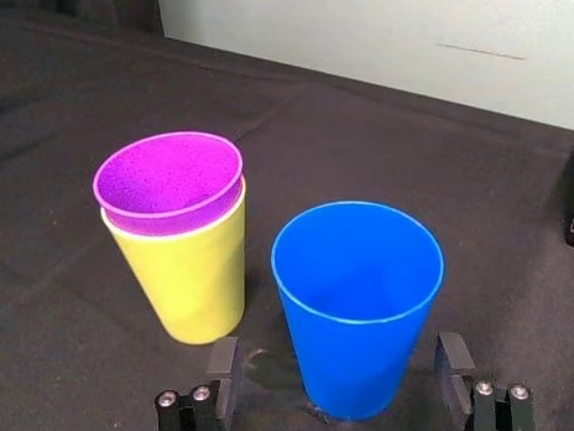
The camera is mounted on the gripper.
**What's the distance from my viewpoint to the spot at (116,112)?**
It's roughly 46.5 cm from the lens.

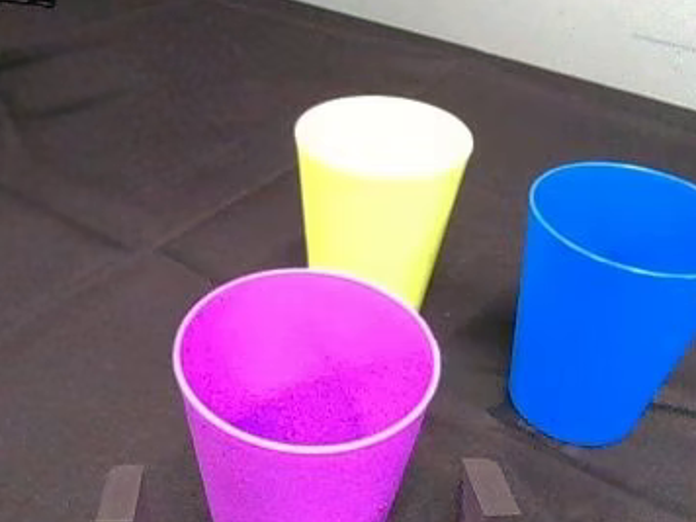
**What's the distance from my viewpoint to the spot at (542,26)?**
It's roughly 82.3 cm from the lens.

